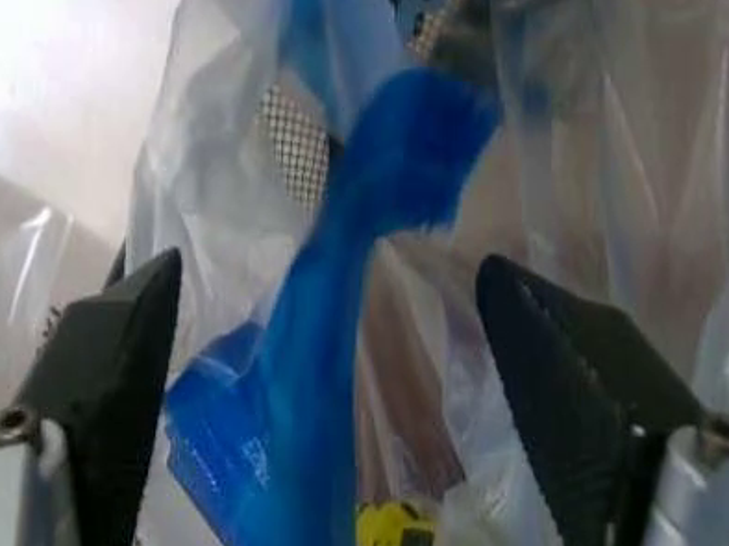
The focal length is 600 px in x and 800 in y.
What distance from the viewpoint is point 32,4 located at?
495mm

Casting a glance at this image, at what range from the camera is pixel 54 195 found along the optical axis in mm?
464

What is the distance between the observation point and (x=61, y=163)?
1.563 feet

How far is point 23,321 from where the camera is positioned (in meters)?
0.401

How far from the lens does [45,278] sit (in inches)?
16.29

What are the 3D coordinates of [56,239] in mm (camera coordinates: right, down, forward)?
(-229, -19, 422)

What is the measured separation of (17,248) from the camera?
40.0 cm

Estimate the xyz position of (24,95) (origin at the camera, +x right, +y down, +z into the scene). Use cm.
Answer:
(-28.1, -11.1, 46.8)

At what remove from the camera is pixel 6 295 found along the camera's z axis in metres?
0.394

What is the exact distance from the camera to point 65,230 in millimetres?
427

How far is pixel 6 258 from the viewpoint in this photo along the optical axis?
0.395 meters

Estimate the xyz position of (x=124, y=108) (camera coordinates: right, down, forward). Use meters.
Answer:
(-0.225, -0.116, 0.542)
